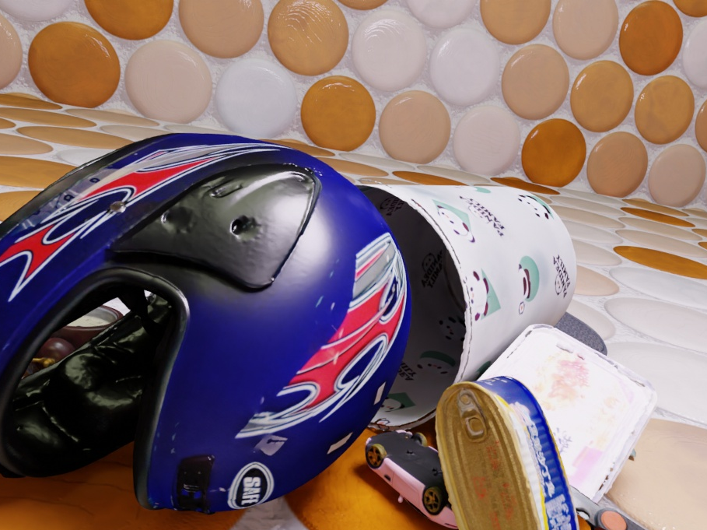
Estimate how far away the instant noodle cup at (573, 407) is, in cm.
62.2
